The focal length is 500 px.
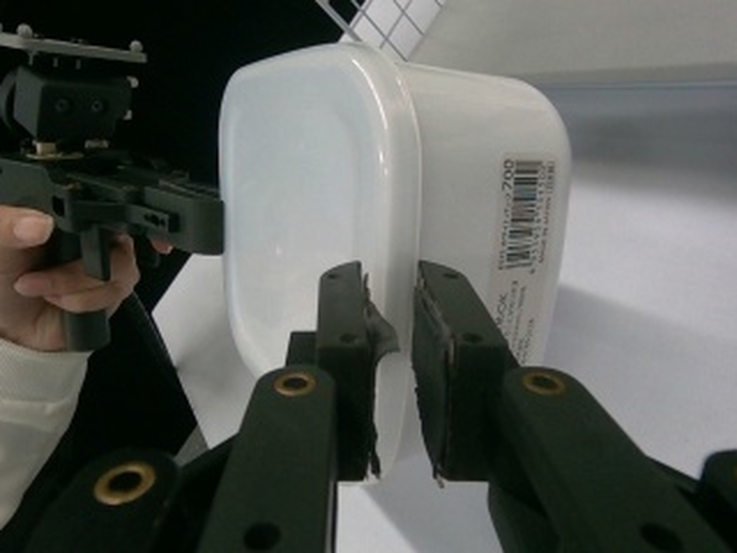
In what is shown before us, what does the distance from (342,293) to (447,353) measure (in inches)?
1.01

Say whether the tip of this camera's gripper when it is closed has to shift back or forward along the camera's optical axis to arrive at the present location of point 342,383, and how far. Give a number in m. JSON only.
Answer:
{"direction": "back", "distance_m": 0.035}

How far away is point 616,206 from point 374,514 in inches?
6.69

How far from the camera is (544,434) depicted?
6.2 centimetres

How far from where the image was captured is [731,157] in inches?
7.44

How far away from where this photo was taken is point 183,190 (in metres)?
0.22

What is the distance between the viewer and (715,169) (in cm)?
19.2

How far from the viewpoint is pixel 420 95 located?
120 millimetres

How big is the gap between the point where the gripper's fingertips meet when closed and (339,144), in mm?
50

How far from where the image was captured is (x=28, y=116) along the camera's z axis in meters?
0.22

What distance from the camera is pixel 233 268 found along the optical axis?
21.0 centimetres

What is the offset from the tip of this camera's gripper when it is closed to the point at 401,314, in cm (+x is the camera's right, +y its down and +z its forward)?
(0.4, 0.0, 0.1)

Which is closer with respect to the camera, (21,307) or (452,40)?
(21,307)

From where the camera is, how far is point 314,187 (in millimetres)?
158

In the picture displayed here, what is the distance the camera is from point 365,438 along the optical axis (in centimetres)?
7.8

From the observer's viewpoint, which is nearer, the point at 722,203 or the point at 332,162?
the point at 332,162

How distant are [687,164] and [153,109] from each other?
3.483ft

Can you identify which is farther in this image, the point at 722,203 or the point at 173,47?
the point at 173,47

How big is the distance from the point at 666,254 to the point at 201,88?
1.07m

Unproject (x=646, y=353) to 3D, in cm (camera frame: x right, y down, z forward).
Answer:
(9.7, 2.7, 17.8)

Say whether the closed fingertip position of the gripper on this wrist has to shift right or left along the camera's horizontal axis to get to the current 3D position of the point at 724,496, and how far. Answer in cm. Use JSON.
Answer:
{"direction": "right", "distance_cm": 3.5}

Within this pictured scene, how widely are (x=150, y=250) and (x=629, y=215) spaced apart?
0.23 m

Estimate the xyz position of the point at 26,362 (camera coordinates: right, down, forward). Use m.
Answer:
(-0.203, 0.051, 0.286)

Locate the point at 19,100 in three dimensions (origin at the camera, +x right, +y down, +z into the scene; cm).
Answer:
(-16.0, -8.1, 22.0)

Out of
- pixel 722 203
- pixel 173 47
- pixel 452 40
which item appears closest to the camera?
pixel 722 203

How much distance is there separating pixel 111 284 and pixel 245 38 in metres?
0.98

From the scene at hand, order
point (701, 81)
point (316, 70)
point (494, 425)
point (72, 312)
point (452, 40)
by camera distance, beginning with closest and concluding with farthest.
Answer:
point (494, 425) < point (316, 70) < point (701, 81) < point (72, 312) < point (452, 40)
